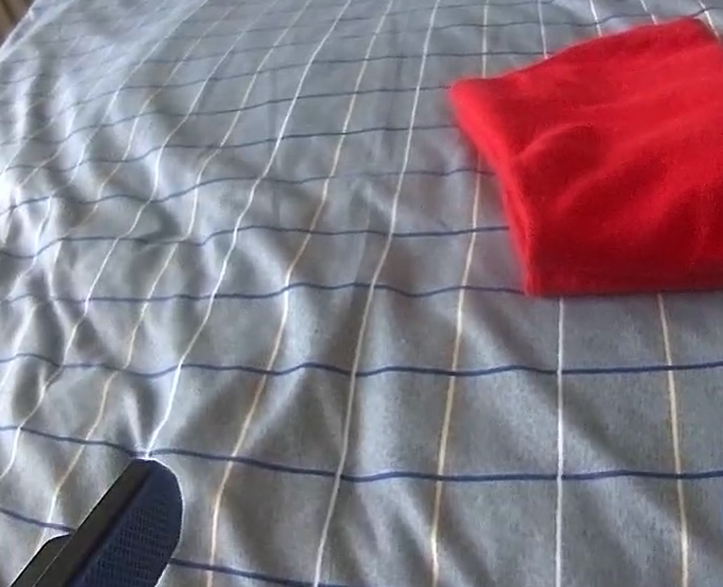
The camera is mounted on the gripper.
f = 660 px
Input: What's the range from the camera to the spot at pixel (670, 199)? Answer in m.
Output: 0.279
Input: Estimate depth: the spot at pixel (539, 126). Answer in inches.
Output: 14.0
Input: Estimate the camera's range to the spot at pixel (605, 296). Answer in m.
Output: 0.302
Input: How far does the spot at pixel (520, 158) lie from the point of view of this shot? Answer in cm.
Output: 31.3
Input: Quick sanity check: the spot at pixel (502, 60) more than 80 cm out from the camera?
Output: no
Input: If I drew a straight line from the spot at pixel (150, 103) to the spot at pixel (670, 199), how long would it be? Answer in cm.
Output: 45.0
